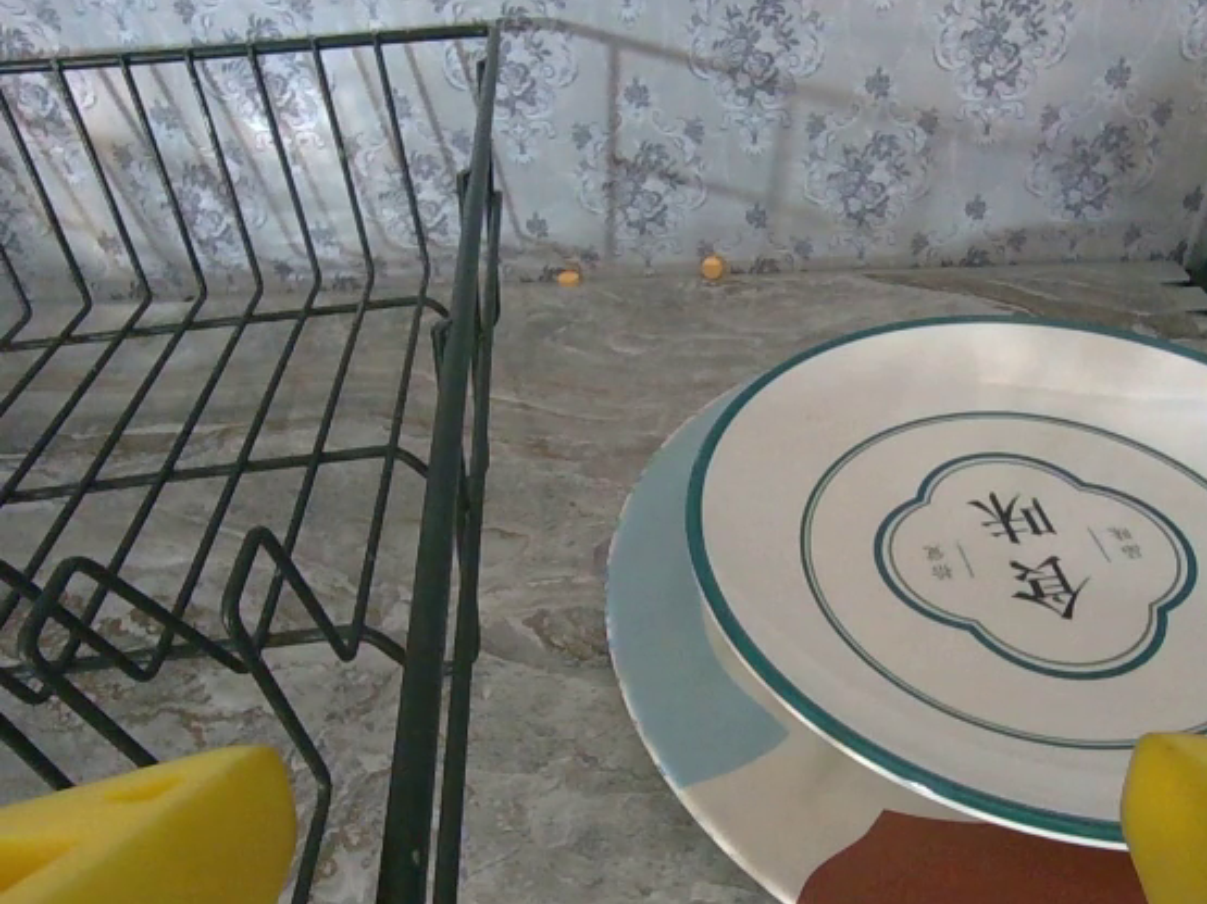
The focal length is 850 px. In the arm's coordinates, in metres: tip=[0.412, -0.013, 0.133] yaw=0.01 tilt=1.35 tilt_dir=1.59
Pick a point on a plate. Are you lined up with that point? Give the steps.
Plate: at (1003, 548)
Spot straight below the gripper: below the picture
Gap right in the picture ≈ 0.084 m
Gap up in the picture ≈ 0.126 m
Picture right, in the arm's axes = (cos(yaw), sin(yaw)) = (cos(0.01), sin(0.01)) = (1.000, 0.010)
Picture up, in the arm's axes = (-sin(yaw), cos(yaw)) = (-0.010, 1.000)
Move = gap right × picture right + gap up × picture up = 0.084 × (1.000, 0.010) + 0.126 × (-0.010, 1.000) = (0.083, 0.127) m
Target = tip + move = (0.412, -0.013) + (0.083, 0.127) = (0.495, 0.114) m
Distance to move = √(0.083² + 0.127²) = 0.152 m
Lined up (within 0.02 m)? 0.152 ≥ 0.02, so no
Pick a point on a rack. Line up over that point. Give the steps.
Rack: at (170, 314)
Spot straight below the gripper: below the picture
Gap right in the picture ≈ -0.270 m
Gap up in the picture ≈ 0.332 m
Picture right, in the arm's axes = (cos(yaw), sin(yaw)) = (cos(0.01), sin(0.01)) = (1.000, 0.010)
Picture up, in the arm's axes = (-sin(yaw), cos(yaw)) = (-0.010, 1.000)
Move = gap right × picture right + gap up × picture up = -0.270 × (1.000, 0.010) + 0.332 × (-0.010, 1.000) = (-0.273, 0.329) m
Target = tip + move = (0.412, -0.013) + (-0.273, 0.329) = (0.139, 0.316) m
Distance to move = √((-0.273)² + 0.329²) = 0.428 m
Lined up before the move (within 0.02 m)? 0.428 ≥ 0.02, so no
